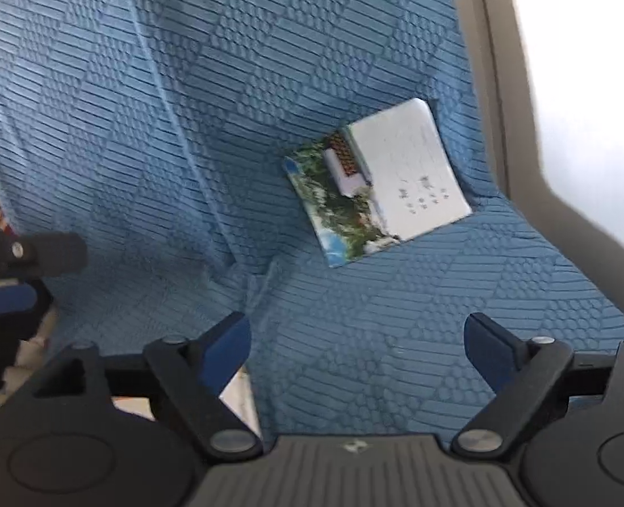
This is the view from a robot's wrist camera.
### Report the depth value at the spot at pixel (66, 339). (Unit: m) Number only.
0.547

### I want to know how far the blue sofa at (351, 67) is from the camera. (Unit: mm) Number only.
400

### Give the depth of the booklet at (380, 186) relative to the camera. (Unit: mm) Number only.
475

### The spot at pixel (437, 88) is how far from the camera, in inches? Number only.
16.0

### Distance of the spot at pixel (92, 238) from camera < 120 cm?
yes

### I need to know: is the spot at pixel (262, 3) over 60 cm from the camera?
no

